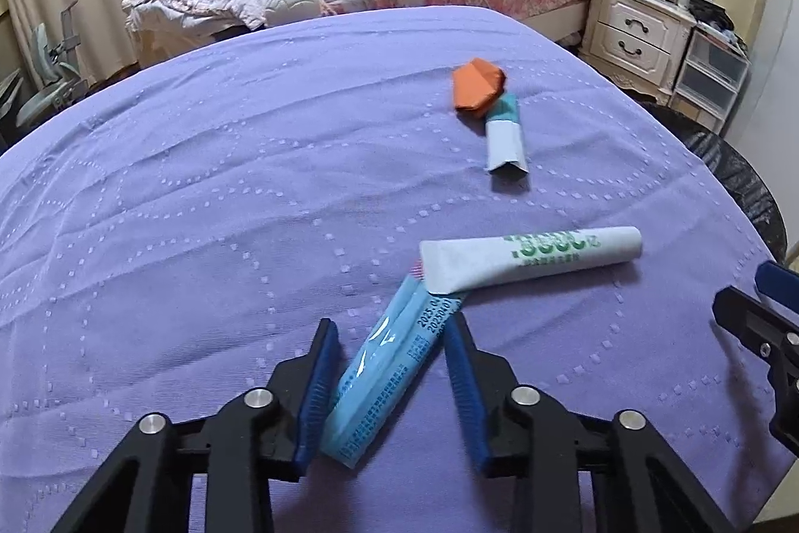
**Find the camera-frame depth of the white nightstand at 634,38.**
The white nightstand at 634,38 sits about 1241 mm away.

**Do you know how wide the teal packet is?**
Just about 19 mm.

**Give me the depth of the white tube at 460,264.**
That's 131 mm.

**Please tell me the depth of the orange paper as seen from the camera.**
About 204 mm from the camera.

